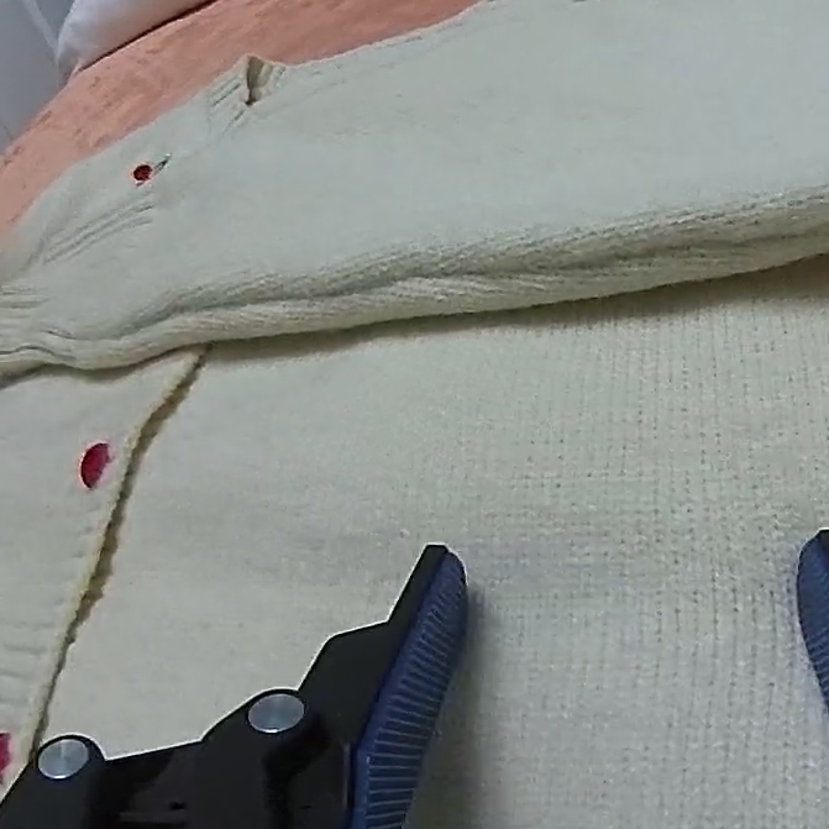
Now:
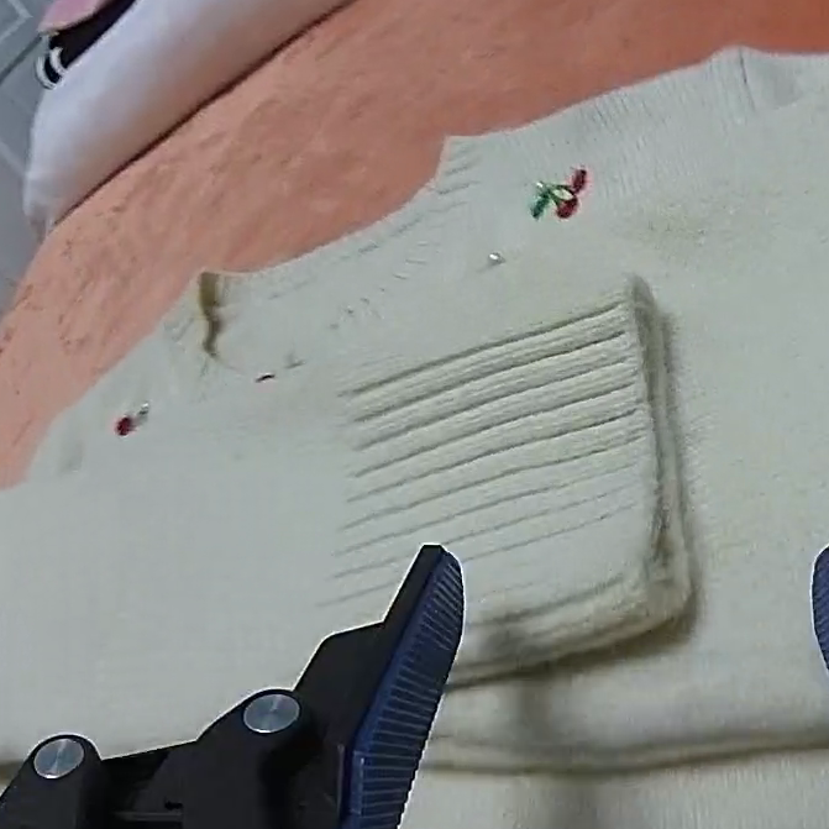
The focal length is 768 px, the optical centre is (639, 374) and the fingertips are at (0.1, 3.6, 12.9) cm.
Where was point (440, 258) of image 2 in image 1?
[483, 33]
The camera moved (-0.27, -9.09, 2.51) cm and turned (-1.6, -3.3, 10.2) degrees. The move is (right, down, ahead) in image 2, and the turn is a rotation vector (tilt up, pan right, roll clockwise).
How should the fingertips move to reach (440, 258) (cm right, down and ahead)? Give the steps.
Same point in image 1: (483, 33)
Lens distortion: too large to triangulate
Depth ≈ 25.5 cm
Right of the camera ≈ -6.8 cm
Down from the camera ≈ -4.0 cm
Offset = (right, down, depth) - fingertips = (-6.8, -4.0, 25.5) - (0.1, 3.6, 12.9) = (-6.9, -7.6, 12.6) cm
Is that point where the fingertips would close? no
